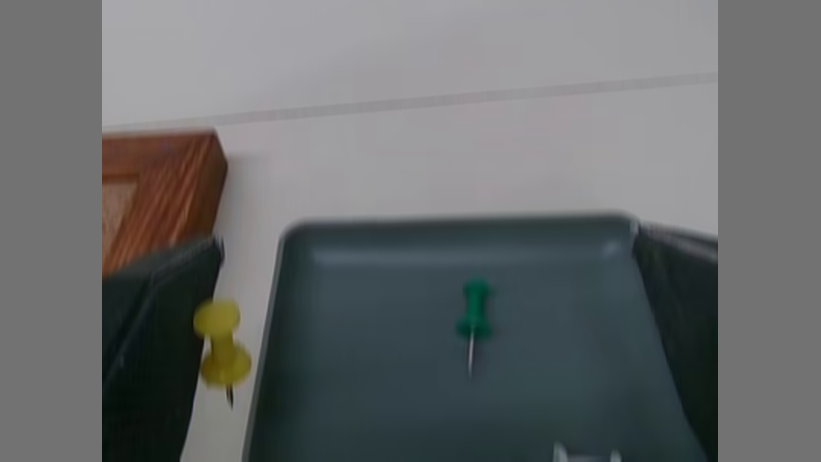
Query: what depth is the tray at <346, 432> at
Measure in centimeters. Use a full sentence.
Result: Looking through the camera, the tray at <346, 432> is about 13.0 cm away.
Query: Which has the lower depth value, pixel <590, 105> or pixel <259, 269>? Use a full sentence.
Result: Checking pixel <590, 105> against pixel <259, 269>, the one with less depth is pixel <259, 269>.
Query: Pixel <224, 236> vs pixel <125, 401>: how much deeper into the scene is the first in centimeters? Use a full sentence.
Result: The camera's distance to pixel <224, 236> is greater than its distance to pixel <125, 401> by 10.8 cm.
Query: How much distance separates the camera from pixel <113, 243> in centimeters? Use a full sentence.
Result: By my estimate, pixel <113, 243> is 15.2 cm from the camera.
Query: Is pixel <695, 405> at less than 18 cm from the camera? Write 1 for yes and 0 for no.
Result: 1
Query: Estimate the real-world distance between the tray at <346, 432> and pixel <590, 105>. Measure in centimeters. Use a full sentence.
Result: The 3D distance between the tray at <346, 432> and pixel <590, 105> comes to 14.0 cm.
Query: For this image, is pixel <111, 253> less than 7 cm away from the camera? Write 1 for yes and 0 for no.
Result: 0
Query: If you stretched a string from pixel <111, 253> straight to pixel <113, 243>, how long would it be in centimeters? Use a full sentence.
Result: Pixel <113, 243> lies at a distance from pixel <111, 253> of about 0.3 cm.
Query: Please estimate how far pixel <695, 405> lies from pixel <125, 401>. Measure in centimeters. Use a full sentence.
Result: A string stretched from pixel <695, 405> to pixel <125, 401> would measure 7.3 cm.
